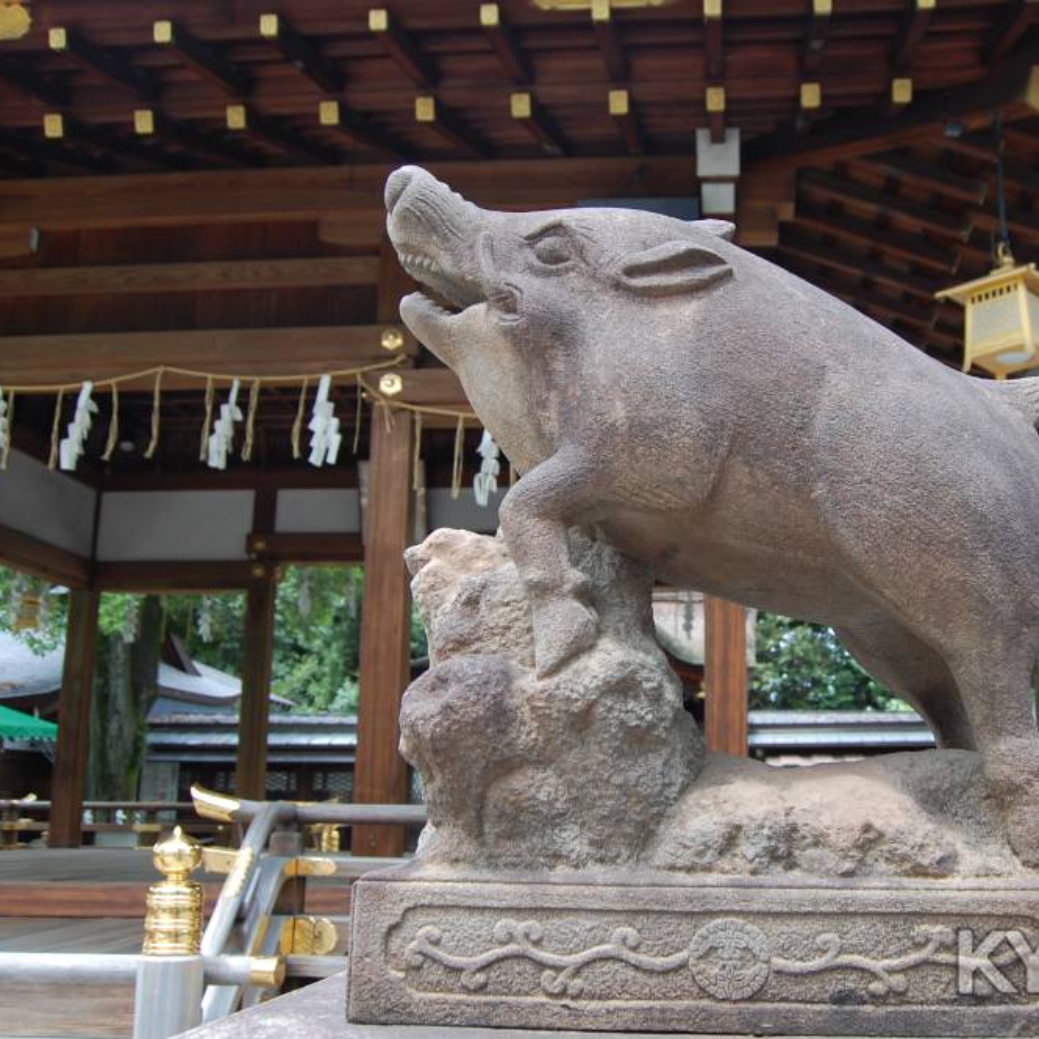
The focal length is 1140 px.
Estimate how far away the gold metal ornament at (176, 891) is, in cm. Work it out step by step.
Endpoints: (177, 827), (171, 956)
True span ≈ 31.8 cm
Apparent span = √((177 - 171)² + (956 - 827)²) = 129 px
Distance from the camera = focal length × true span / apparent span = 1140 × 31.8 / 129 = 281.0 cm
